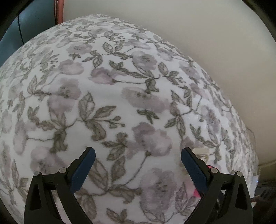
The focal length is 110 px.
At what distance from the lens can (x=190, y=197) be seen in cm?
12.8

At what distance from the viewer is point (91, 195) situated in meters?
0.100

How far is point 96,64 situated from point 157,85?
12.8 cm

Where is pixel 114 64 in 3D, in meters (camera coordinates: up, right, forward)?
(0.107, -0.047, 0.188)

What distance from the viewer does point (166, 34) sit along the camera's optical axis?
30.0 centimetres

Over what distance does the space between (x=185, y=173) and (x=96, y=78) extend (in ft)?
0.715

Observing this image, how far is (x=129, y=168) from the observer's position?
0.416 ft

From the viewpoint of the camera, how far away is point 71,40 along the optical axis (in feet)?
0.641

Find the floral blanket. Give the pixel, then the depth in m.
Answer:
[120,96], 0.154 m

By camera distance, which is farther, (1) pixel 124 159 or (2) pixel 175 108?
(2) pixel 175 108

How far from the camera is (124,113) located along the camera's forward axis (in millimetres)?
155

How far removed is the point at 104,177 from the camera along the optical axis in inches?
4.50

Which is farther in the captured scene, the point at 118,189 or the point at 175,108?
the point at 175,108

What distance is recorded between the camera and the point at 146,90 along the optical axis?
0.182m

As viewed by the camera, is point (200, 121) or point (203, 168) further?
point (200, 121)

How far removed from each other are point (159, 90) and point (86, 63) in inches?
6.00

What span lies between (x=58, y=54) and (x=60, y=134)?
0.673 ft

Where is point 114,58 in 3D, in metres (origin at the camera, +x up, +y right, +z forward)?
(0.126, -0.050, 0.195)
